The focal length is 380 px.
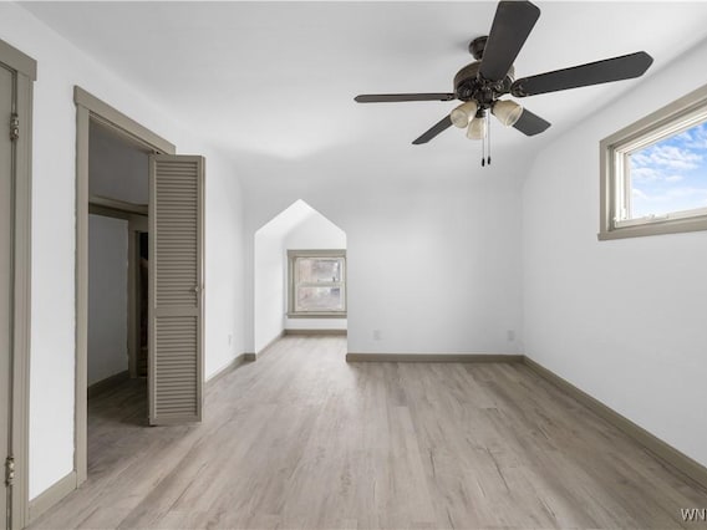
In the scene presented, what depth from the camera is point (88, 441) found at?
105 inches

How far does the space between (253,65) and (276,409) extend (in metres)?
2.61

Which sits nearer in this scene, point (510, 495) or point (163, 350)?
point (510, 495)

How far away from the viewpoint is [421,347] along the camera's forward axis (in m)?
4.87

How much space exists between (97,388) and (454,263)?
411 cm

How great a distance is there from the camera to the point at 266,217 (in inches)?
195

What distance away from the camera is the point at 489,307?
4814 mm

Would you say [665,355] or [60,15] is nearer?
[60,15]

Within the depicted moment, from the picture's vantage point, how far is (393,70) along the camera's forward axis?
7.71ft

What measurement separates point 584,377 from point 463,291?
1.77 meters

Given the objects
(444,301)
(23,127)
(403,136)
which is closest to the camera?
(23,127)

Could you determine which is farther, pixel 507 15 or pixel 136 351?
pixel 136 351

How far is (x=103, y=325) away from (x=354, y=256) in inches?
111

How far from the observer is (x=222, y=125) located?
3313mm

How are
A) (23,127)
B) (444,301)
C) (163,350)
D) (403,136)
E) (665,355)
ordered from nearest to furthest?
(23,127)
(665,355)
(163,350)
(403,136)
(444,301)

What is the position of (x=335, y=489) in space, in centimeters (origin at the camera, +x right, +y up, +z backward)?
(-10, -122, -206)

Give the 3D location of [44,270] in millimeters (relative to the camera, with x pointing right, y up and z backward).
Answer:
(-1561, -28, -1932)

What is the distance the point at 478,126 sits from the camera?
6.77 feet

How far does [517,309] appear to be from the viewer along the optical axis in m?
4.80

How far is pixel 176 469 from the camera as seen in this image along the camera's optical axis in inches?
89.9

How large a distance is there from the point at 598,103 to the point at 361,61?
1993 mm

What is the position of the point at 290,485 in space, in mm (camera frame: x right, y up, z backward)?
(-347, -1223, -2106)

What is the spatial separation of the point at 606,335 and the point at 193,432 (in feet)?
10.8
